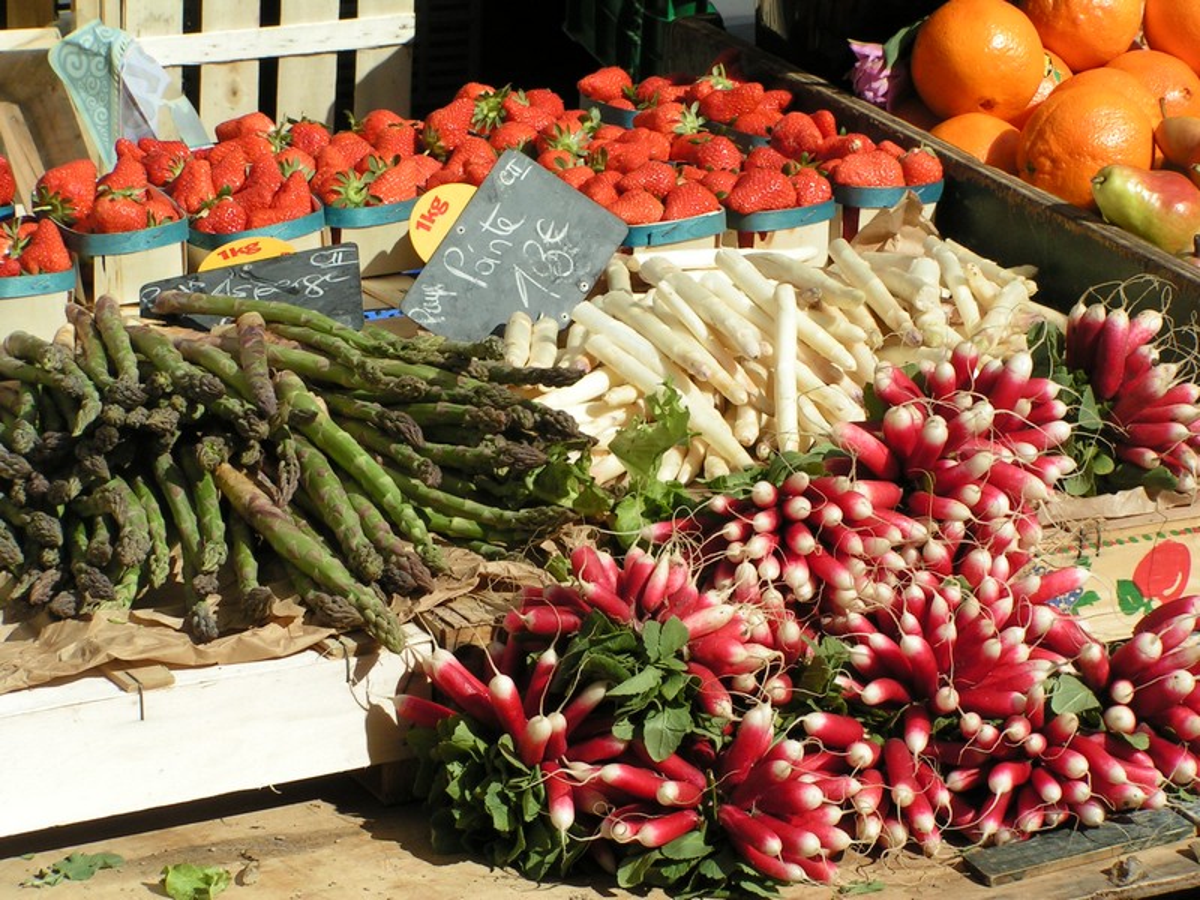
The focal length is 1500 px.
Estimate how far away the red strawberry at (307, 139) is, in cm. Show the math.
Opposite edges: (290, 124), (327, 144)
Actual size ~ 12.7 cm
Size in the image = sqrt((327 - 290)**2 + (144 - 124)**2) = 42 px
Distance from the camera = focal length * actual size / size in the image = 1500 * 12.7 / 42 = 453.6 cm
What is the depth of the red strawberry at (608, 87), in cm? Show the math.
Opposite edges: (579, 91), (631, 78)
Actual size ~ 19.3 cm
Size in the image = sqrt((631 - 579)**2 + (91 - 78)**2) = 54 px
Distance from the camera = focal length * actual size / size in the image = 1500 * 19.3 / 54 = 536.1 cm
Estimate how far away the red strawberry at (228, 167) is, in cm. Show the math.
Opposite edges: (231, 141), (231, 194)
Actual size ~ 14.7 cm
Size in the image = 194 - 141 = 53 px
Distance from the camera = focal length * actual size / size in the image = 1500 * 14.7 / 53 = 416.0 cm
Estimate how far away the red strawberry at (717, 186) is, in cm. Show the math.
Opposite edges: (738, 173), (718, 198)
Actual size ~ 9.2 cm
Size in the image = sqrt((738 - 718)**2 + (198 - 173)**2) = 32 px
Distance from the camera = focal length * actual size / size in the image = 1500 * 9.2 / 32 = 431.2 cm
